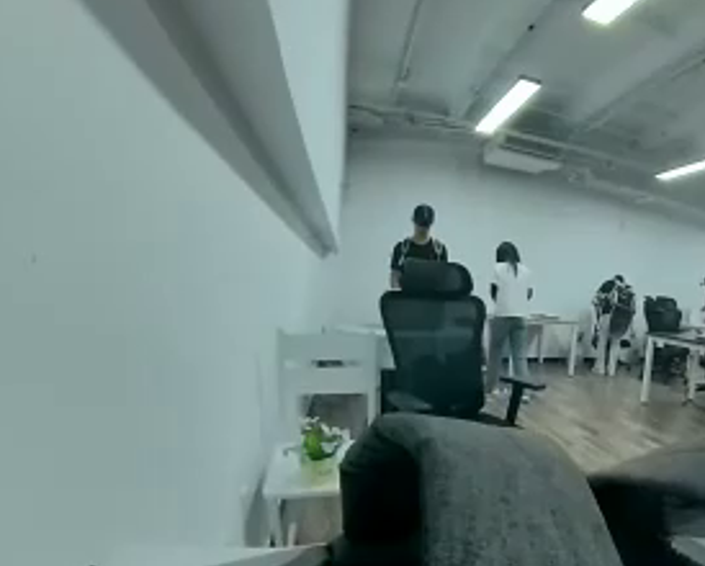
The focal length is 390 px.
Q1. I'd like the distance from the camera to the spot at pixel (147, 343). Answer in m.
A1. 0.72 m

Q2. Who's closer to the camera, the spot at pixel (299, 178) or the spot at pixel (703, 194)?
A2. the spot at pixel (299, 178)

Q3. Measure how much further back the spot at pixel (464, 201) is relative to the spot at pixel (333, 351). Answer in m.
A3. 3.99 m

Q4. Please compute the straight-line distance between the spot at pixel (703, 194) and the spot at pixel (464, 201). Answer in m.
A4. 4.11 m

Q5. Could you estimate how far the spot at pixel (397, 328) is from the camera? Answer in m.
A5. 1.77 m

Q6. Tell me how far into the scene the spot at pixel (531, 222) sits, measured from the camera. Answer in m.
A6. 5.51 m

Q7. Estimate the real-world distance between the spot at pixel (397, 328) and the spot at pixel (147, 343). Answer in m.
A7. 1.20 m

